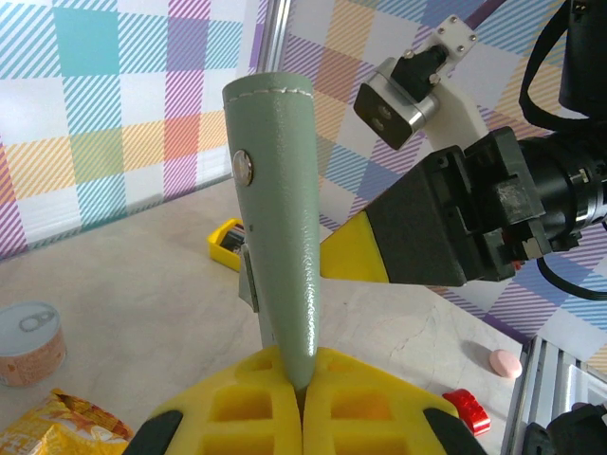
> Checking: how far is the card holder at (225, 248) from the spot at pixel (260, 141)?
The distance is about 60.8 centimeters.
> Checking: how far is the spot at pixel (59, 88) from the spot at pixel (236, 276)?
The distance is about 38.6 centimeters.
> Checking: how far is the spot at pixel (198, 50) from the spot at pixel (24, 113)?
The distance is about 31.4 centimeters.
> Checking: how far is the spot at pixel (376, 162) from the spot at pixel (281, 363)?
The distance is about 74.1 centimeters.
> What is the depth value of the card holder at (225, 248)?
Its depth is about 65.8 centimeters.
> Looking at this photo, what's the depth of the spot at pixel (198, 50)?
Looks like 68.6 centimeters.
